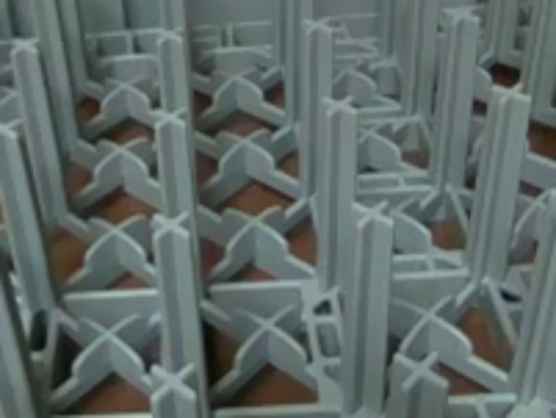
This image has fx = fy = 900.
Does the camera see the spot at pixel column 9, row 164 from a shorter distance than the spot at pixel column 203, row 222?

Yes.

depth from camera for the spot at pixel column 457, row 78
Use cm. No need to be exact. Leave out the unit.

34

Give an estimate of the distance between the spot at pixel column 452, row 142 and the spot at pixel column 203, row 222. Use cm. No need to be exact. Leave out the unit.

10

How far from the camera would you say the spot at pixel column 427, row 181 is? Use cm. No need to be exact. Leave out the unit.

38

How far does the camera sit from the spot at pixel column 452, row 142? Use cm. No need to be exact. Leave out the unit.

36

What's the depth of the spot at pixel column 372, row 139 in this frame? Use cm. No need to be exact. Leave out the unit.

39

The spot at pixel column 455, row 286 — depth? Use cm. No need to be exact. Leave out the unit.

33

